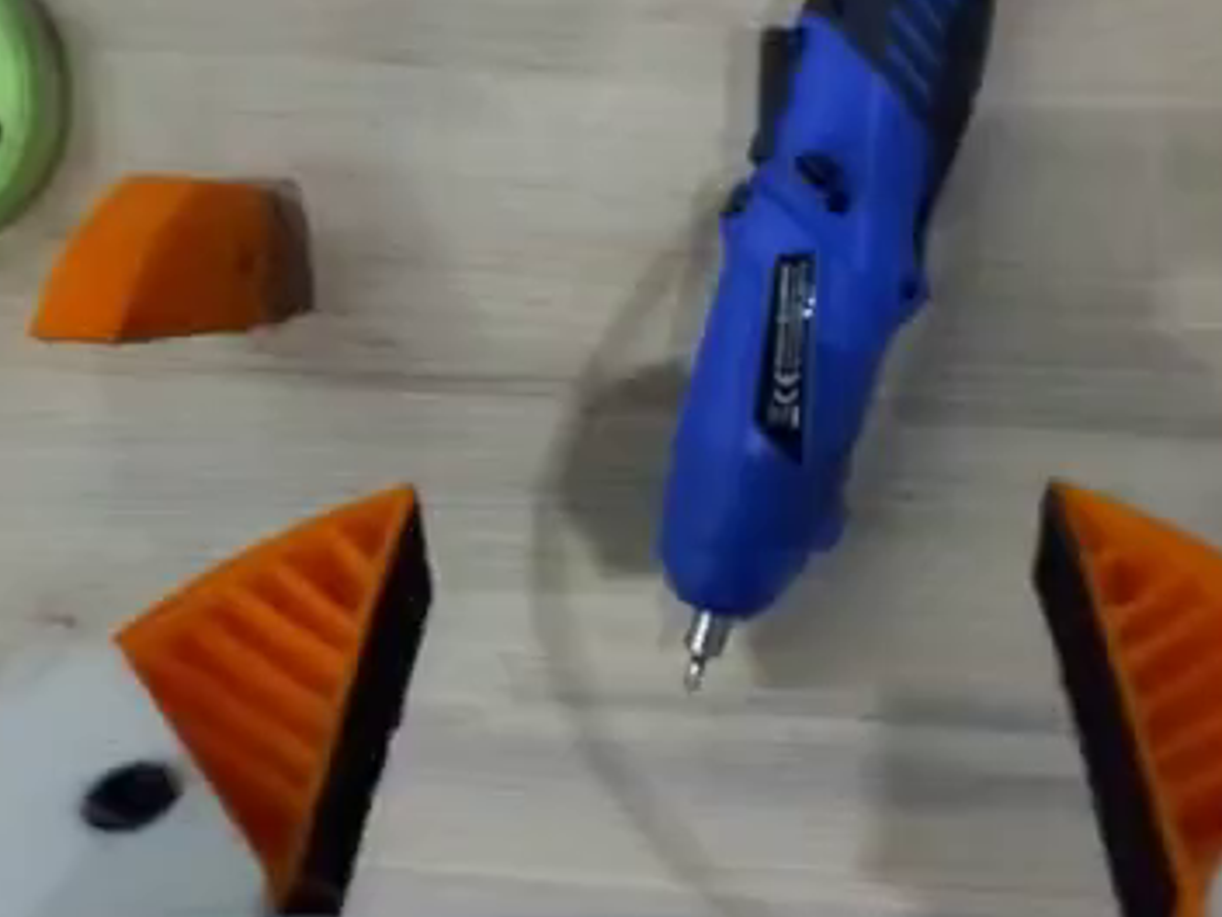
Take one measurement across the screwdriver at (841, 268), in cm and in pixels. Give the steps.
True span ≈ 5.3 cm
Opposite edges: (718, 238), (924, 288)
Span in pixels = √((924 - 718)² + (288 - 238)²) = 212 px
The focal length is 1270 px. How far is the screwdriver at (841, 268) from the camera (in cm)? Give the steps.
Depth = focal length · true span / span in pixels = 1270 · 5.3 / 212 = 31.8 cm
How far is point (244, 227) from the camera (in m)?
0.335
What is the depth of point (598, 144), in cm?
35.0
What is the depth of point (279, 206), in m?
0.357
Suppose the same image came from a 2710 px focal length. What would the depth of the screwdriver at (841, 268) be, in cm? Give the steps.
Depth = focal length · true span / span in pixels = 2710 · 5.3 / 212 = 67.8 cm
